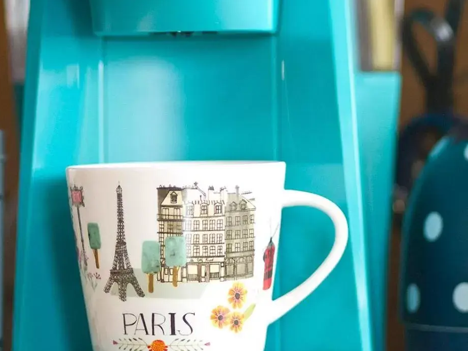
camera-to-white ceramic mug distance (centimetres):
64.3
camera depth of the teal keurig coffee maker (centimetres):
73.5
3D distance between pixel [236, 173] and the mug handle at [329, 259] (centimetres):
6.7
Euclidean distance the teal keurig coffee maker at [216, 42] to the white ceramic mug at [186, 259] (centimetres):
13.4
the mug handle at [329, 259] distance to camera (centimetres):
67.5
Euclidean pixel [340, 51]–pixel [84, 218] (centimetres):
14.8
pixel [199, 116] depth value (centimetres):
73.0
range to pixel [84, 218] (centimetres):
66.3
